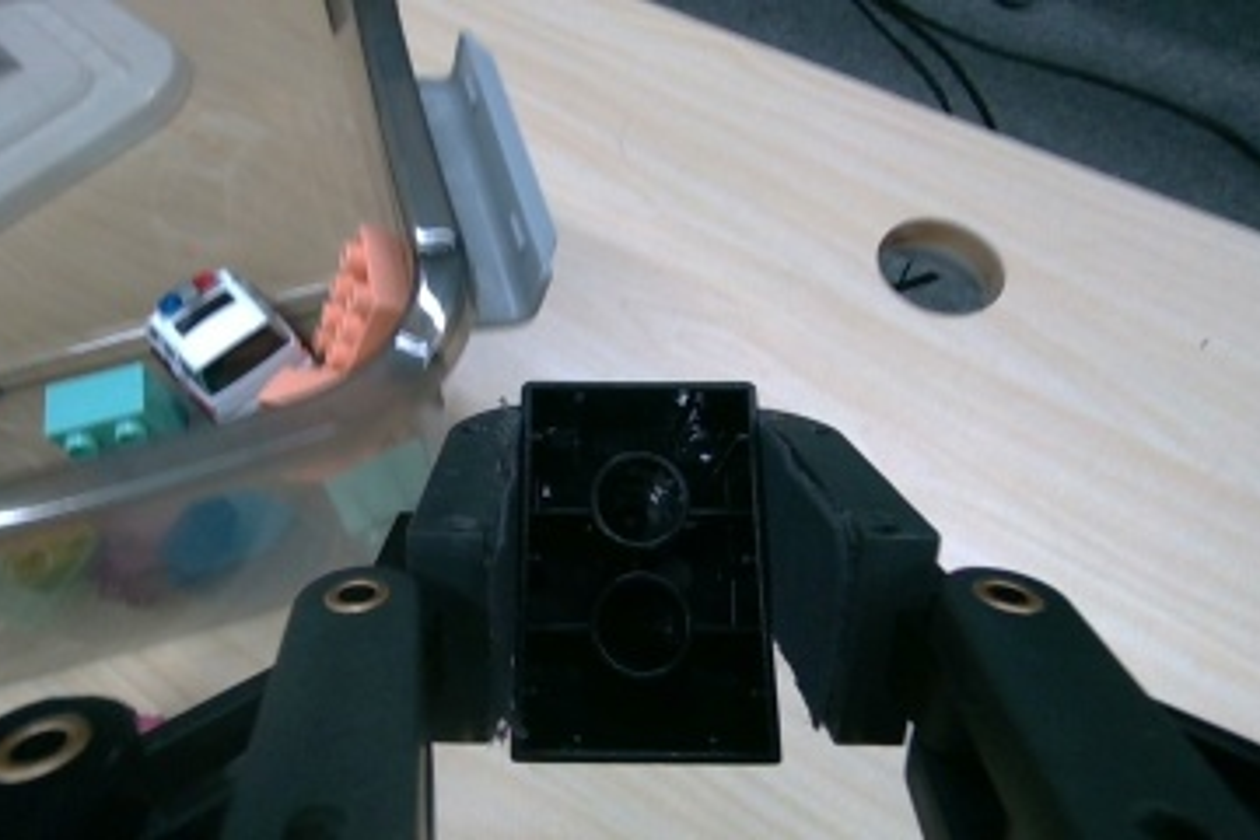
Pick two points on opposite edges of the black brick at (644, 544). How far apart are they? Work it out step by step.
Real size ≈ 5.1 cm
Endpoints: (644, 386), (644, 761)
Apparent size = 761 - 386 = 375 px
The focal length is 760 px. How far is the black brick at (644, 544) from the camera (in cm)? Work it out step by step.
Depth = focal length · real size / apparent size = 760 · 5.1 / 375 = 10.3 cm
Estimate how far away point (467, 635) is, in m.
0.076
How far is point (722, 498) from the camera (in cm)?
10.3
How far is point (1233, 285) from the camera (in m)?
0.296
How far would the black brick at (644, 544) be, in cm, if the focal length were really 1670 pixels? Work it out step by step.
Depth = focal length · real size / apparent size = 1670 · 5.1 / 375 = 22.7 cm
